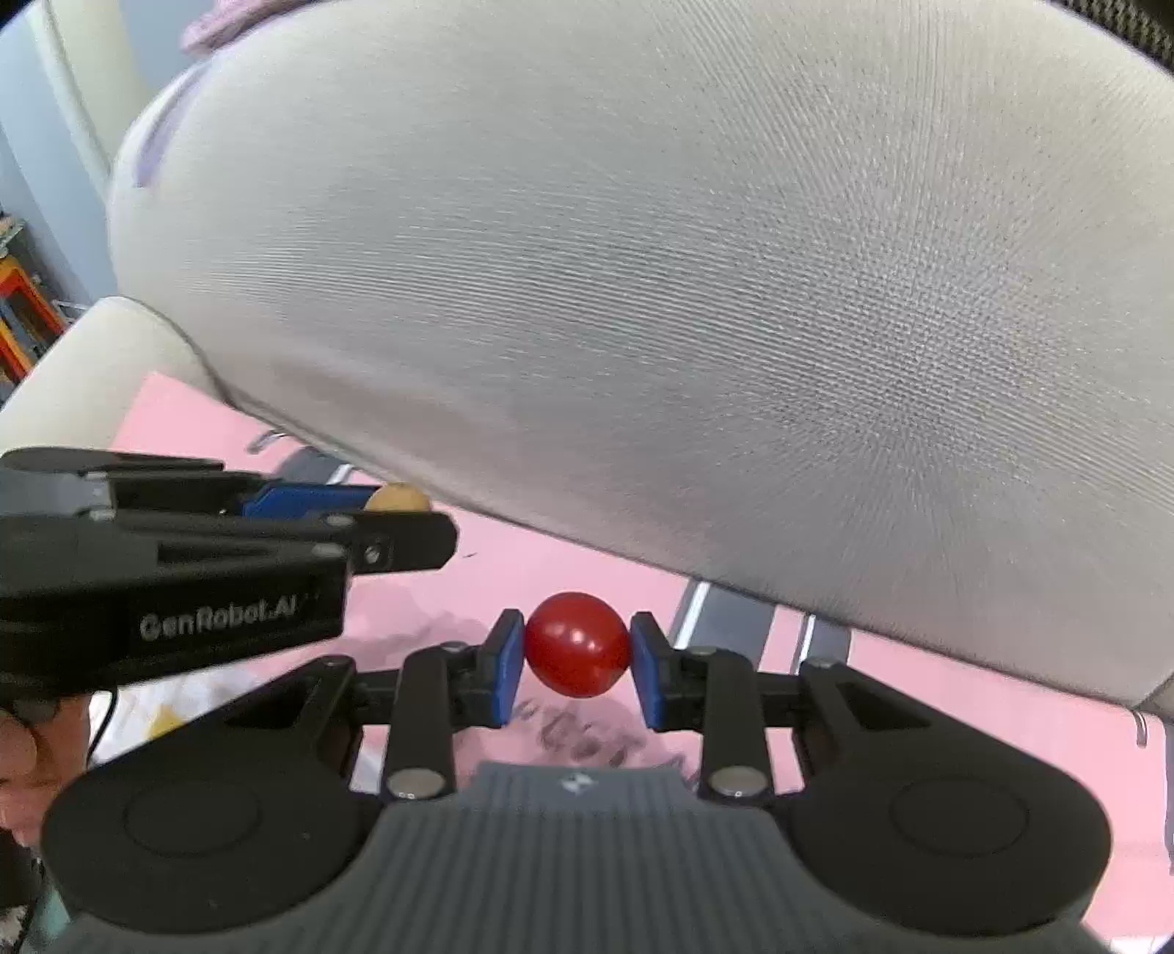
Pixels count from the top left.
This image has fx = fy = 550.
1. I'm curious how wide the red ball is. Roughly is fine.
28 millimeters
